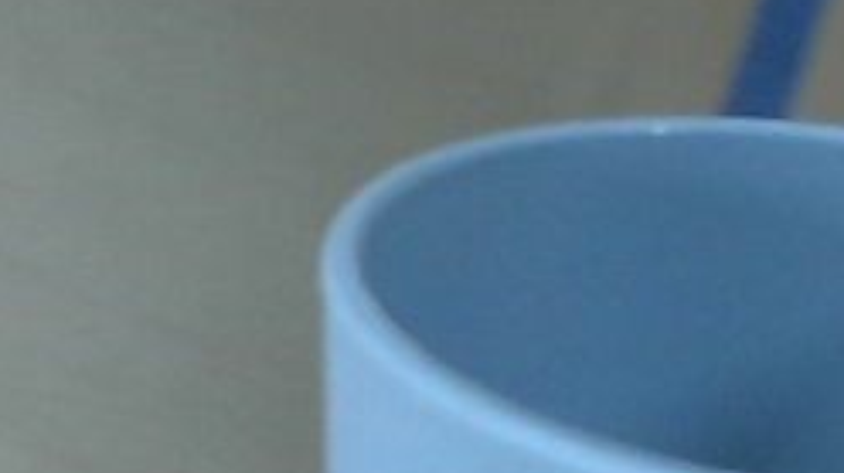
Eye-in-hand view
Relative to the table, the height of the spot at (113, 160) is 0.00 m.
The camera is 0.24 m above the table.
